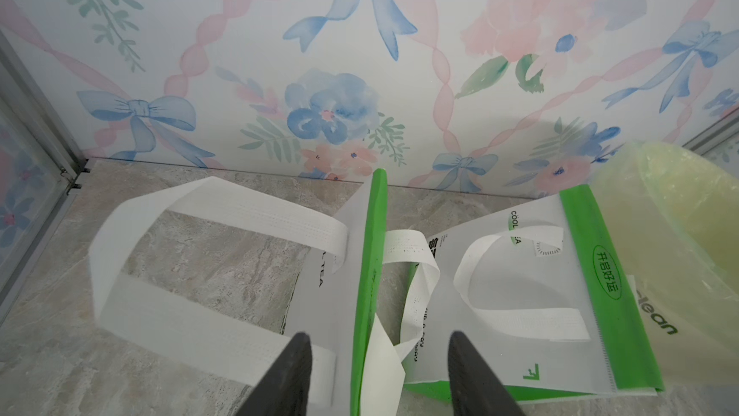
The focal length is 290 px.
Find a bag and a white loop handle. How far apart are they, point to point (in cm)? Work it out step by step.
Bag: at (691, 244), depth ≈ 26.8 cm
White loop handle: at (558, 324), depth ≈ 26.5 cm
Difference across the image ≈ 14.5 cm
Depth difference = 26.8 - 26.5 = 0.3 cm
Distance = √(difference across the image² + depth difference²) = √(14.5² + 0.3²) = 14.5 cm
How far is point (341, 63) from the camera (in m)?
0.41
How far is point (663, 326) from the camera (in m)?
0.30
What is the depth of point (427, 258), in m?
0.24
